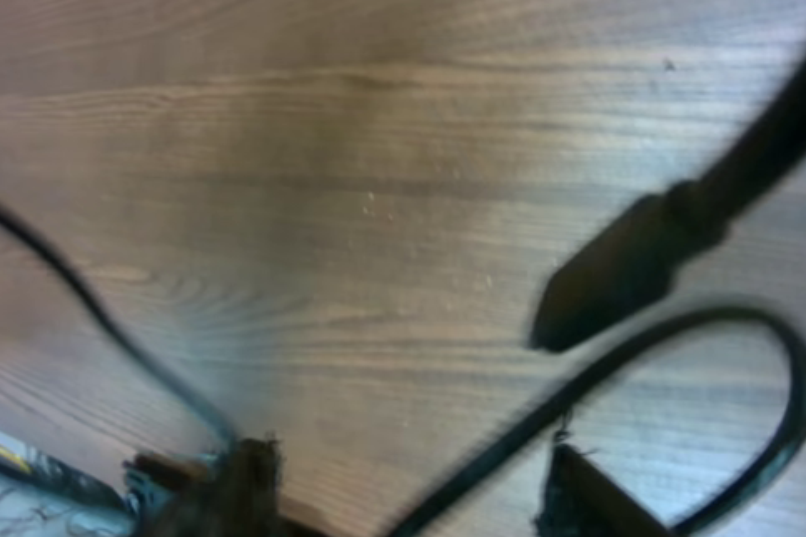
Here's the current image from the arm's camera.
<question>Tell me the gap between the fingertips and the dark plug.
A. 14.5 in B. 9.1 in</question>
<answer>B. 9.1 in</answer>
